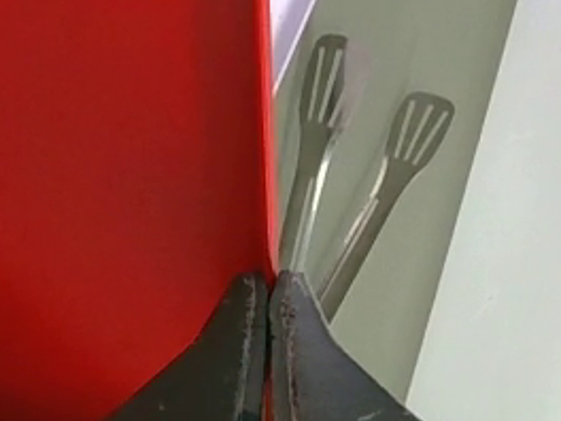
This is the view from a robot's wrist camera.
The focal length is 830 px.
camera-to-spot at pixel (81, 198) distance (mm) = 147
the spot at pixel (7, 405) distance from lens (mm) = 158
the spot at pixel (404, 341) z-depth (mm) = 759
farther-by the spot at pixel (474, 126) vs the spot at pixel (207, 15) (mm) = 601
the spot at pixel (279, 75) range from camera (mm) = 483
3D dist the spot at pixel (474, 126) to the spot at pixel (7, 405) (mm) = 635
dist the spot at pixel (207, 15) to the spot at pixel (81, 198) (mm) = 39
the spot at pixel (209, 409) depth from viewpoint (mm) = 85
